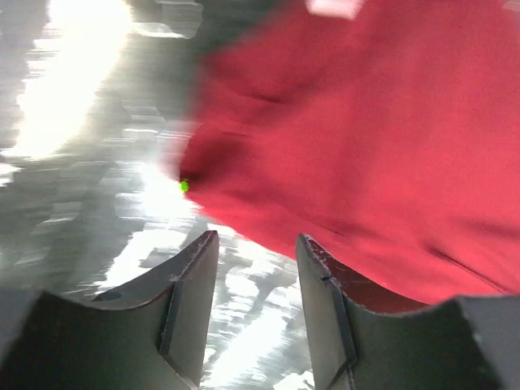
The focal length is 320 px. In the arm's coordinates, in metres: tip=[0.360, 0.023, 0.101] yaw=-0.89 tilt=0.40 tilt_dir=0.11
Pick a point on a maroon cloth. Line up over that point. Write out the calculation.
Maroon cloth: pixel (363, 134)
Going straight down, the gripper lands at: (230, 162)
Gap right in the image ≈ 0.101 m
Gap up in the image ≈ 0.013 m
Image right, in the arm's axes = (cos(yaw), sin(yaw)) = (cos(-0.89), sin(-0.89)) = (0.629, -0.777)
Image up, in the arm's axes = (-sin(yaw), cos(yaw)) = (0.777, 0.629)
Move = gap right × image right + gap up × image up = 0.101 × (0.629, -0.777) + 0.013 × (0.777, 0.629) = (0.074, -0.070) m
Goal = tip + move = (0.360, 0.023) + (0.074, -0.070) = (0.434, -0.047) m
Length of the move = √(0.074² + (-0.070)²) = 0.102 m
Lined up already (within 0.02 m)? 0.102 ≥ 0.02, so no
